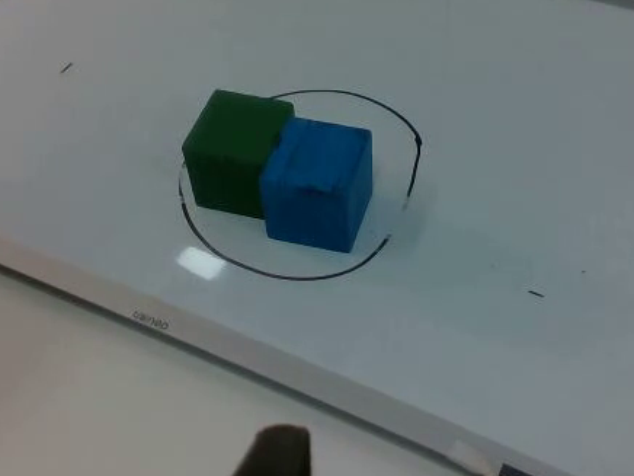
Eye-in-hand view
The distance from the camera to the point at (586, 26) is 60.8 cm.
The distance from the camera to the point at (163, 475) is 41.2 cm.
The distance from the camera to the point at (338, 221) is 46.7 cm.
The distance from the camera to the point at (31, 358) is 46.1 cm.
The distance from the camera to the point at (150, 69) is 61.0 cm.
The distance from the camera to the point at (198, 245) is 50.0 cm.
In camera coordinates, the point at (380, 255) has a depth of 48.5 cm.
